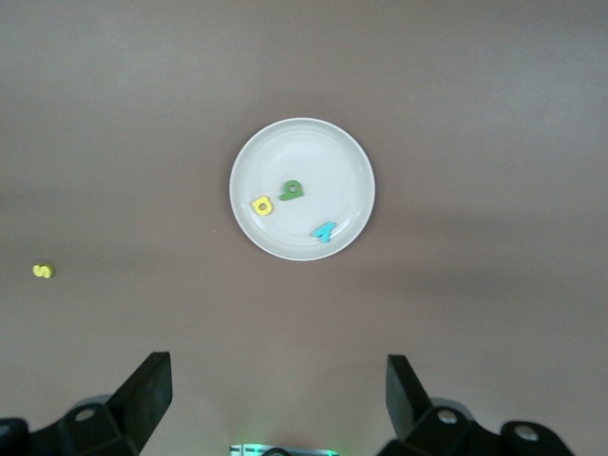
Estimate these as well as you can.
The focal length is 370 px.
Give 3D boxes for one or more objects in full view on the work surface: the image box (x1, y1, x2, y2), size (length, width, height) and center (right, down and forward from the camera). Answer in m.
- white plate: [230, 118, 375, 261]; [0.195, 0.194, 0.017]; [-0.002, -0.051, 0.518] m

